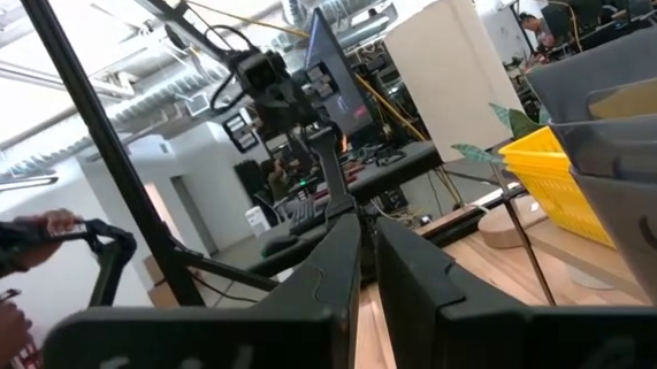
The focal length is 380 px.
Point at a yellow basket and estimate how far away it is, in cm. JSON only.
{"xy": [536, 160], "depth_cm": 24.5}
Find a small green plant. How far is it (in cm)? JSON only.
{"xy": [511, 116], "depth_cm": 49.1}
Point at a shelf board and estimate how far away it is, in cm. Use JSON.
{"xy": [589, 255], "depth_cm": 23.5}
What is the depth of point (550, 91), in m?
0.14
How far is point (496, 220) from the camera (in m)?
0.67
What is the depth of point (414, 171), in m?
1.14
